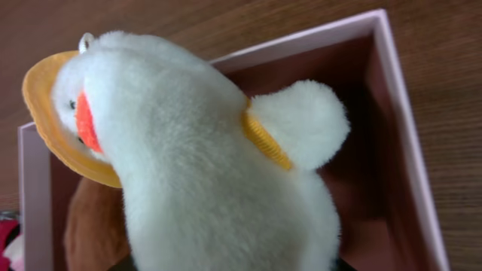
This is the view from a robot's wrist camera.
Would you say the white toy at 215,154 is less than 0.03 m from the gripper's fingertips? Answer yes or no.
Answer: no
